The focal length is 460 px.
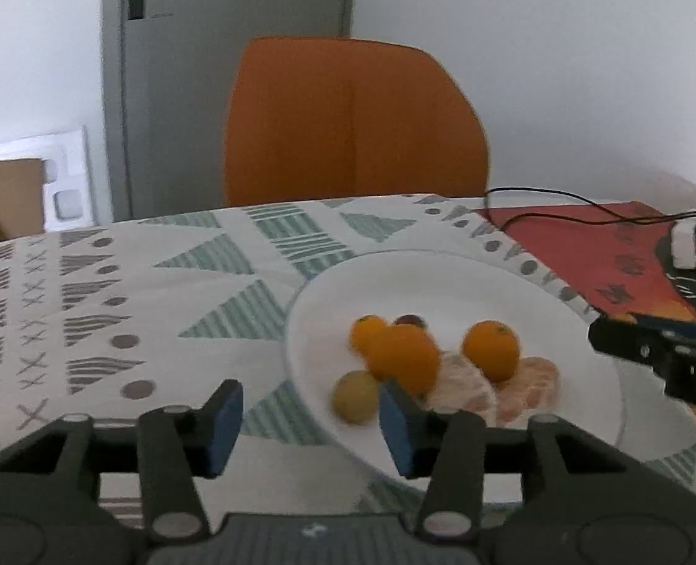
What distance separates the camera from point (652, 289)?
0.451 m

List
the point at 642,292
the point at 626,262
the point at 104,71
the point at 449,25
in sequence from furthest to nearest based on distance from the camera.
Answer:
the point at 104,71
the point at 449,25
the point at 626,262
the point at 642,292

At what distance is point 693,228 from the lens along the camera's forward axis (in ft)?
1.604

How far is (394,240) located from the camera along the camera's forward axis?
1.400ft

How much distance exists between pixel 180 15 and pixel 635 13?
4.352 ft

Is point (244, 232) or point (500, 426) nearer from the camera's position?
point (500, 426)

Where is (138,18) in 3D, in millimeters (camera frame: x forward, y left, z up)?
(1213, 668, 866)

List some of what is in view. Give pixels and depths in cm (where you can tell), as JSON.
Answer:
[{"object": "white plate", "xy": [553, 301], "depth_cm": 31.5}, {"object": "small dark fruit", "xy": [411, 321]}, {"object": "orange chair", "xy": [355, 122], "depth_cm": 75.3}, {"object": "yellow-green fruit", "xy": [355, 395], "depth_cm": 23.1}]

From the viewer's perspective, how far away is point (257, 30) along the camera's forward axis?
142.8 cm

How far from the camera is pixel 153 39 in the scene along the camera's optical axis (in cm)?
127.6

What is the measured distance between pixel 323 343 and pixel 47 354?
0.177 m

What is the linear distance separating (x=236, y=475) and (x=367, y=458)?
68mm

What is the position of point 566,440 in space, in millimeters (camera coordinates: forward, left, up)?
(89, -49, -34)

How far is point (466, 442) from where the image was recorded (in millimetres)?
90

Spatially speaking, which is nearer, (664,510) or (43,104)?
(664,510)

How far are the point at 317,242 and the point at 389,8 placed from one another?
1.300 m

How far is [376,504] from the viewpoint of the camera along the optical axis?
20.7 cm

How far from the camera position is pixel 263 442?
22.7 cm
